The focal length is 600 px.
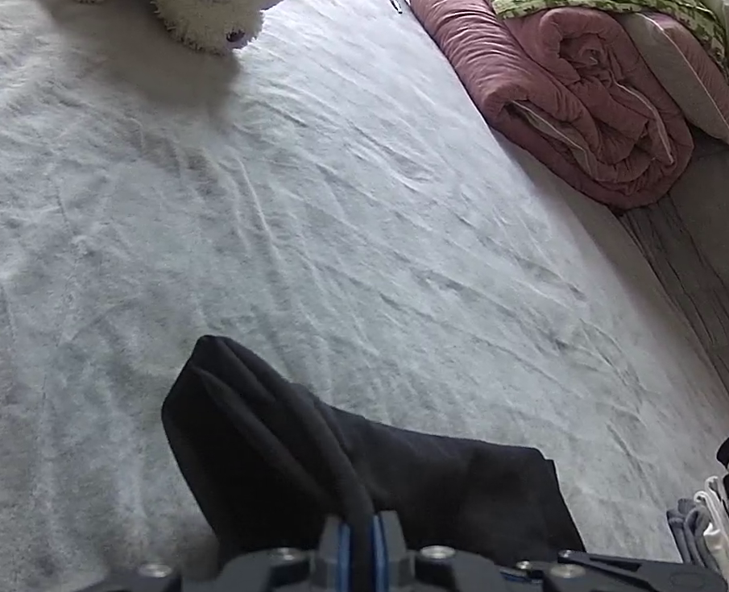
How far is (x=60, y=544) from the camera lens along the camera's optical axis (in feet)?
0.544

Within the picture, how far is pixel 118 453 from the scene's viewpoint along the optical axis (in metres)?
0.204

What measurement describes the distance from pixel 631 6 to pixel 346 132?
757 mm

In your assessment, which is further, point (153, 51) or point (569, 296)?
point (569, 296)

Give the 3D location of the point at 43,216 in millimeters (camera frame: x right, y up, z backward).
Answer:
(-148, 41, -251)

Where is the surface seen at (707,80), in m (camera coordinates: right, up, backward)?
(0.668, 0.448, -0.996)

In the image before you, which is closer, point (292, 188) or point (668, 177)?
point (292, 188)

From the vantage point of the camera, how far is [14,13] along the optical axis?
33.8 cm

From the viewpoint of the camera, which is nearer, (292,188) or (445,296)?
(292,188)

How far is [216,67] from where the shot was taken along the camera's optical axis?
476 mm

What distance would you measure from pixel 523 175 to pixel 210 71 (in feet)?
1.898

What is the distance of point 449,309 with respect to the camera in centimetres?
45.4

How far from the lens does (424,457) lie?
0.280 meters

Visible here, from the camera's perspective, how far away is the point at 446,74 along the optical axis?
3.413ft

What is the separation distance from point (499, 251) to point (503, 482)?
33.6 centimetres

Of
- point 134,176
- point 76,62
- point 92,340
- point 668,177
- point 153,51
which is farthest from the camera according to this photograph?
point 668,177

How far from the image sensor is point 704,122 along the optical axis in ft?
3.626

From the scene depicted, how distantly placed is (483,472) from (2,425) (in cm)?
23.9

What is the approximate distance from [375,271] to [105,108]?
0.213 meters

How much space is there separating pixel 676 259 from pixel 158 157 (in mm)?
1098

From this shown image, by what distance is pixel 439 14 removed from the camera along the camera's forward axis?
3.875 feet

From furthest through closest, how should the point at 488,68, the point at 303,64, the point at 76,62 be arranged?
the point at 488,68
the point at 303,64
the point at 76,62

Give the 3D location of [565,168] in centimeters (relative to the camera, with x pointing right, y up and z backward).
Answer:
(38.9, 25.7, -111.8)
